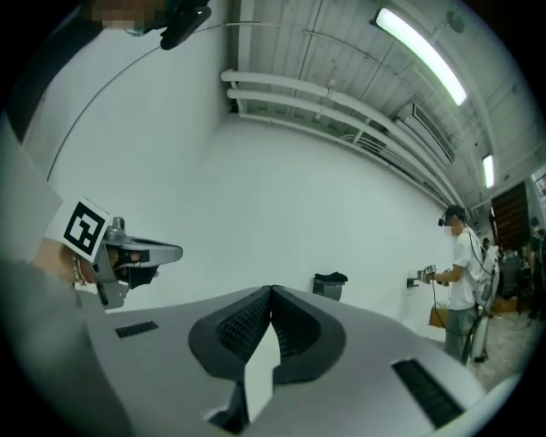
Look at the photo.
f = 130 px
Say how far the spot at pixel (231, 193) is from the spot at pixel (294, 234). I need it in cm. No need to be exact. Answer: Roughly 52 cm.
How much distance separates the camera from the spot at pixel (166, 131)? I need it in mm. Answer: Roughly 504 mm.
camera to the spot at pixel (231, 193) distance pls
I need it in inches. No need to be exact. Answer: Roughly 34 in.
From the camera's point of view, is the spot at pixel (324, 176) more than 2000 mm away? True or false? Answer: False.
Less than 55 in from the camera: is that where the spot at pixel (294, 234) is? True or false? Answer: True.
